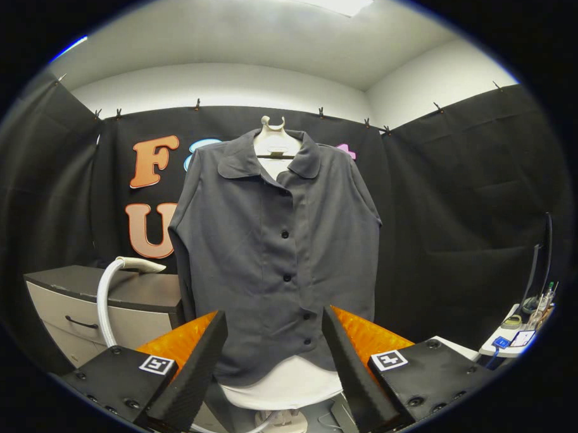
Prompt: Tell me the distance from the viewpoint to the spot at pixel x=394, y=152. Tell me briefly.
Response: Seen from the camera, the spot at pixel x=394, y=152 lies at a depth of 126.6 centimeters.

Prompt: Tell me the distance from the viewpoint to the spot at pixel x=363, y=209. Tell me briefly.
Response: Seen from the camera, the spot at pixel x=363, y=209 lies at a depth of 45.5 centimeters.

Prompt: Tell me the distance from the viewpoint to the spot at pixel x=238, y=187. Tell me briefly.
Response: Seen from the camera, the spot at pixel x=238, y=187 lies at a depth of 41.4 centimeters.

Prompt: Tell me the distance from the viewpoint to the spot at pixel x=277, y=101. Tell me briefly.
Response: Seen from the camera, the spot at pixel x=277, y=101 lies at a depth of 160.9 centimeters.

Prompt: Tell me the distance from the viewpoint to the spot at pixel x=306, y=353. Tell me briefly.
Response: Seen from the camera, the spot at pixel x=306, y=353 lies at a depth of 36.8 centimeters.

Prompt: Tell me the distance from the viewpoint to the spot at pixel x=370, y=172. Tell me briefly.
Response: Seen from the camera, the spot at pixel x=370, y=172 lies at a depth of 121.0 centimeters.

